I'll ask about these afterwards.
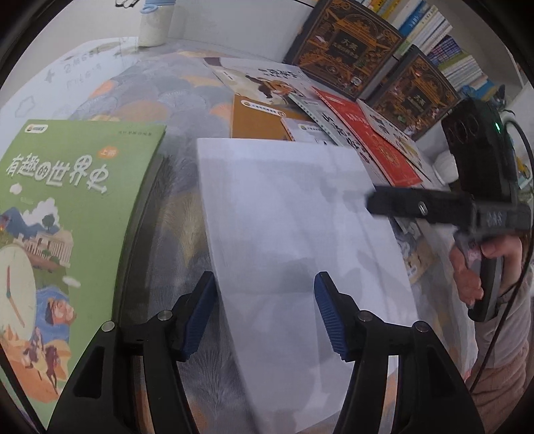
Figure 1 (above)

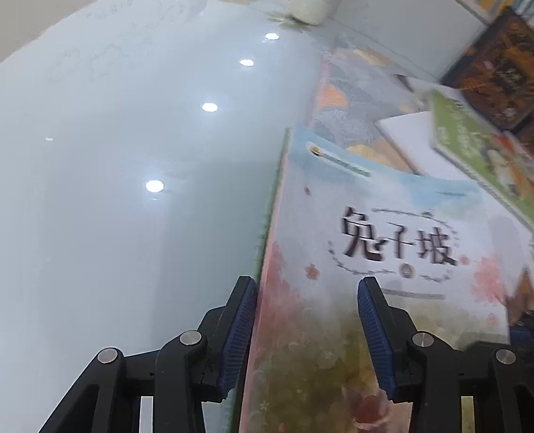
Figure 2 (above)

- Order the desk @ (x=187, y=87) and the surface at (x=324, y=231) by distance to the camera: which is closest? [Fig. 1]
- The surface at (x=324, y=231).
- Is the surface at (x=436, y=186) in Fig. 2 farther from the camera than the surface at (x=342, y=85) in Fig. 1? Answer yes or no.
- No.
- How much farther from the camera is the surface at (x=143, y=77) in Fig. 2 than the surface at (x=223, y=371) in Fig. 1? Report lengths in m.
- 0.125 metres.
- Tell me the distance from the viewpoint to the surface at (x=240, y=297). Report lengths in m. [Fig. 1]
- 0.115 metres.
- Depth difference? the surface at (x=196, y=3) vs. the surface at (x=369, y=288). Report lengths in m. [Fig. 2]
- 0.224 metres.
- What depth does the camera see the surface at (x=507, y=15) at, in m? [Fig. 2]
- 0.272 metres.
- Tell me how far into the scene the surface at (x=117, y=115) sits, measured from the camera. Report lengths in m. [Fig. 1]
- 0.143 metres.
